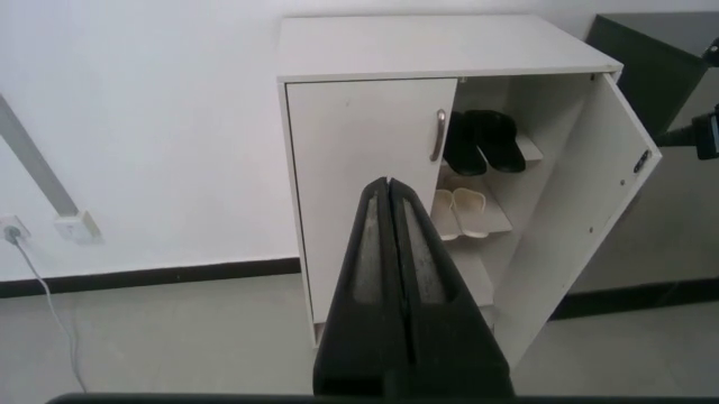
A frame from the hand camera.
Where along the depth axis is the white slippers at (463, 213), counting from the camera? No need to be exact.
~87 centimetres.
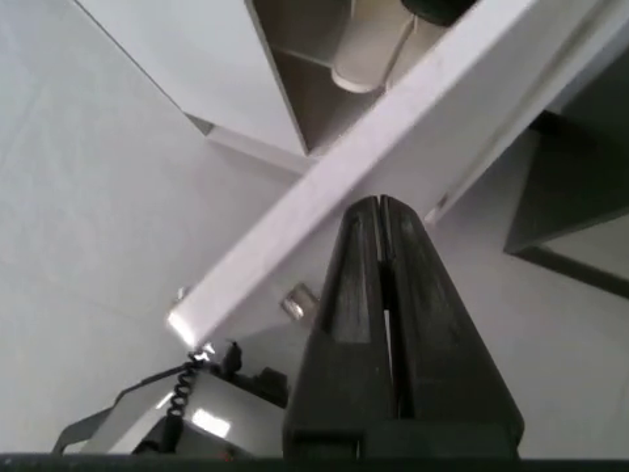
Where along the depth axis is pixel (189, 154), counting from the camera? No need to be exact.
~105 centimetres.
